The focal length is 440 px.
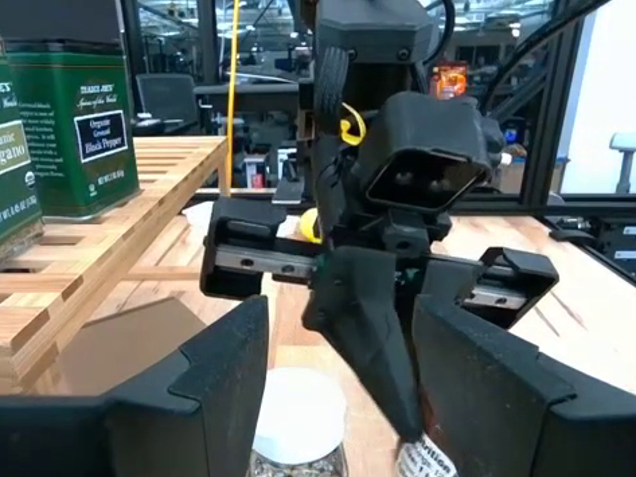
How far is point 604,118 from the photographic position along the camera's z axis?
2.627m

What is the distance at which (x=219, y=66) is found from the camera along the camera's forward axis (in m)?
1.215

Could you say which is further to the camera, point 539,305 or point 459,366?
point 539,305

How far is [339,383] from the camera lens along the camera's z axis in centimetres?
35.3

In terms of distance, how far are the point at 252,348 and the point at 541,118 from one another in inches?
29.99

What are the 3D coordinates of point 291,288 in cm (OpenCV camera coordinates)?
(-3.2, 5.8, 50.2)

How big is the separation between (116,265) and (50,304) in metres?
0.044

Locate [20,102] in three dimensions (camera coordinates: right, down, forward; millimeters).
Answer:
(-131, -60, 183)

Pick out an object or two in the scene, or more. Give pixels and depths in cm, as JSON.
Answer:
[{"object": "white-capped jar", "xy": [299, 421], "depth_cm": 17.7}, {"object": "dark pepper tin", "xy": [78, 125], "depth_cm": 19.5}]

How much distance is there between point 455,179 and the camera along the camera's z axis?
8.13 inches

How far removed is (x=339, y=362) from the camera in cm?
38.0

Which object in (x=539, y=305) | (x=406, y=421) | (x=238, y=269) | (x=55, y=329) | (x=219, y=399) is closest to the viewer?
(x=219, y=399)

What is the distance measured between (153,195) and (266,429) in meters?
0.143

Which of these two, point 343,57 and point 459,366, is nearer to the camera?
point 459,366

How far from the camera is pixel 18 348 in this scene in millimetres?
110

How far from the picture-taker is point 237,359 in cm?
7.3

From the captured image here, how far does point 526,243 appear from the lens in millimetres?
643

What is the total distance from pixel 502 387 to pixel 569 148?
3.143 meters
